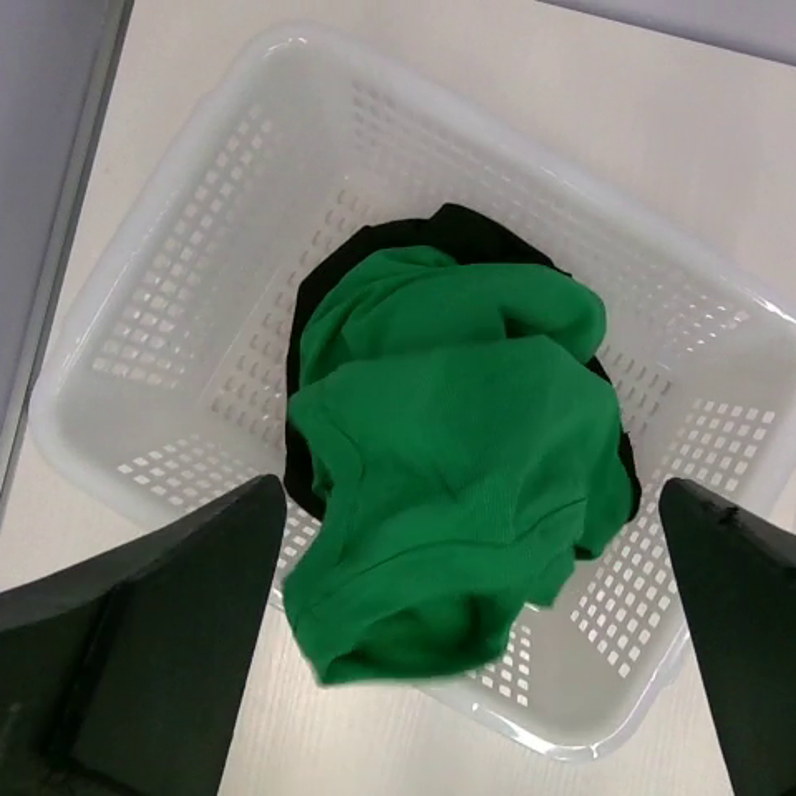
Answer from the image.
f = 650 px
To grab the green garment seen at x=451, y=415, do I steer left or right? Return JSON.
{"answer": "left"}
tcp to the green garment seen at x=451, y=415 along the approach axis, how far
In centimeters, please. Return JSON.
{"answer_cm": 12.2}
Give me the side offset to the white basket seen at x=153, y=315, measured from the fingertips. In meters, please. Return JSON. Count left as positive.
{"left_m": 0.181}
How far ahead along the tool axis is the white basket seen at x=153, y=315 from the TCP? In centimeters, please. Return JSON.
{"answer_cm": 18.0}
